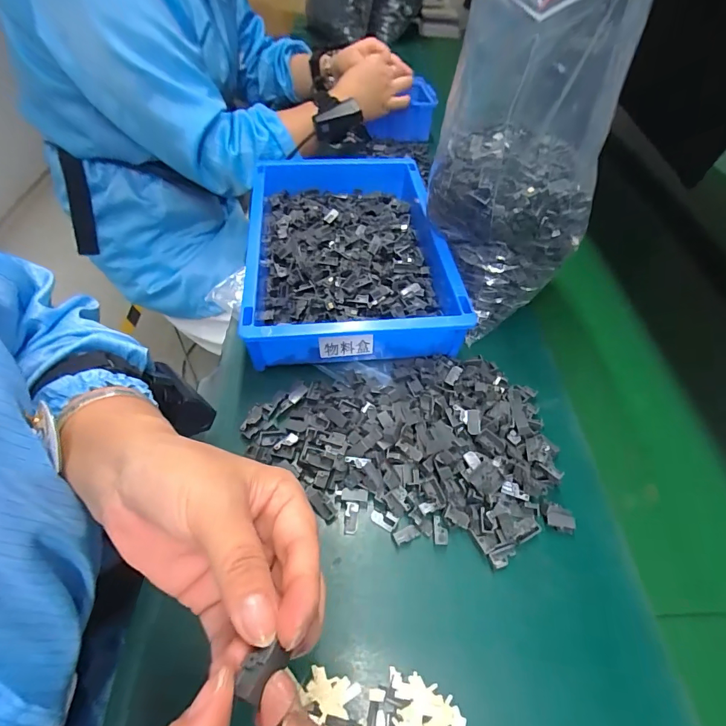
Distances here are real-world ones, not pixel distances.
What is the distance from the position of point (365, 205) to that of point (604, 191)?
0.451 metres

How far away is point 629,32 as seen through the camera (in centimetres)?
28.0

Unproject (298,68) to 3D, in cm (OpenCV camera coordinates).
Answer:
(-12.6, -57.5, 78.3)

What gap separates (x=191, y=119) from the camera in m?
0.542

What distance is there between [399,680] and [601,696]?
128mm

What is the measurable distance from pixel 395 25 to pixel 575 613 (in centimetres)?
135.7

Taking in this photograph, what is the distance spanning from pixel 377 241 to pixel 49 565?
0.393 m

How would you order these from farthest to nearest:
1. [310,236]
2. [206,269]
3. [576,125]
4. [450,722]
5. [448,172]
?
[206,269]
[310,236]
[448,172]
[576,125]
[450,722]

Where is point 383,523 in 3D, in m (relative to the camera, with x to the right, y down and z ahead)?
(0.016, 0.126, 0.315)

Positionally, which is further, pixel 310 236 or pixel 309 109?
pixel 309 109

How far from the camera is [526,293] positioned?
0.426 meters

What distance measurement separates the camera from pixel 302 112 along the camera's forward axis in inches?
23.44

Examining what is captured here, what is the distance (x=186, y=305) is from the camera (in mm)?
765

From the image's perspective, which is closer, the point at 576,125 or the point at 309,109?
the point at 576,125

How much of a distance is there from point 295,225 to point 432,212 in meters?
0.171

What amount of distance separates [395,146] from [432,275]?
0.350 metres

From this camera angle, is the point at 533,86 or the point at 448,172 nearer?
the point at 533,86

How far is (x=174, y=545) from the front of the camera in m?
0.181

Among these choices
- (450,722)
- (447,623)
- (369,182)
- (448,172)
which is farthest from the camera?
(369,182)

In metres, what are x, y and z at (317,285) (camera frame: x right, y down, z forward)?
(-0.048, -0.082, 0.422)

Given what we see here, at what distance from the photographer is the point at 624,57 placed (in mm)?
294

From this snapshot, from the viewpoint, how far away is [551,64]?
0.267 metres

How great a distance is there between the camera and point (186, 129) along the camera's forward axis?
54.8 cm
